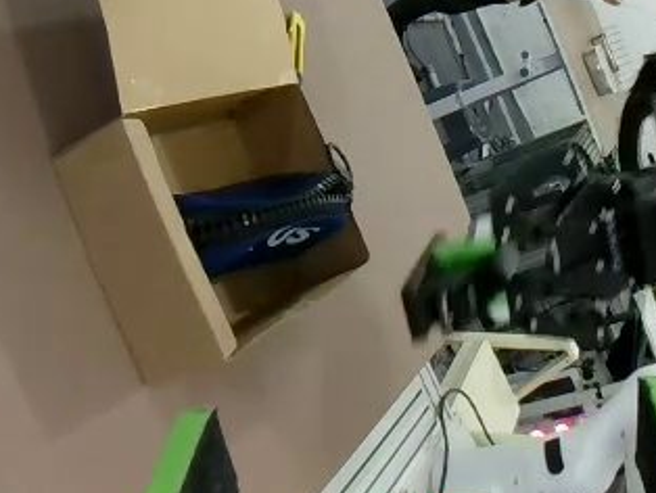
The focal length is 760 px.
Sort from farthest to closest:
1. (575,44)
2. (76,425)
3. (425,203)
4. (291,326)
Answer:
(575,44) → (425,203) → (291,326) → (76,425)

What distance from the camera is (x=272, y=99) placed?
2.334ft

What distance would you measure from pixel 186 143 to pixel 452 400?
75.3 cm

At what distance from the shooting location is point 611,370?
2.86 m

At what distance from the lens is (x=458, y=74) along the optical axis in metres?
3.67

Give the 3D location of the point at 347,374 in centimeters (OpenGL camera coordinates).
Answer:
(1.9, -13.4, -78.4)

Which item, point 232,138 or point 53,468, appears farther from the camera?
point 232,138

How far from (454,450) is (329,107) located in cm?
56.3

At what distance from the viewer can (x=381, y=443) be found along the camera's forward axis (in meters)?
1.03

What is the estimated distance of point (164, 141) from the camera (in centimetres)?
64.8

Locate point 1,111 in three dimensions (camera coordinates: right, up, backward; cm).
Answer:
(-23.8, 9.2, -50.8)

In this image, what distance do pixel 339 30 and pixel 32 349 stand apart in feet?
2.13

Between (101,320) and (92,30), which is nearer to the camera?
(101,320)

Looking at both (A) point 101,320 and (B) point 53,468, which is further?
(A) point 101,320

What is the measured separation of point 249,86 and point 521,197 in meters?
0.27

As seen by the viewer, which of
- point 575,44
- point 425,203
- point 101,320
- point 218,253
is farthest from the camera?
point 575,44

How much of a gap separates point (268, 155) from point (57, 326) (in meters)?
0.30

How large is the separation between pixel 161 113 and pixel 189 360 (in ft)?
0.60

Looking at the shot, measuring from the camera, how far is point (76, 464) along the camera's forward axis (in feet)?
1.59

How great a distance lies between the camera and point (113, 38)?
0.49 m

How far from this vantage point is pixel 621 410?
1010 mm

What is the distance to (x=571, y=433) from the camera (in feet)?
3.33

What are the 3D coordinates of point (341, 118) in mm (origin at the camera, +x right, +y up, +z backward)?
(15, 157, -922)
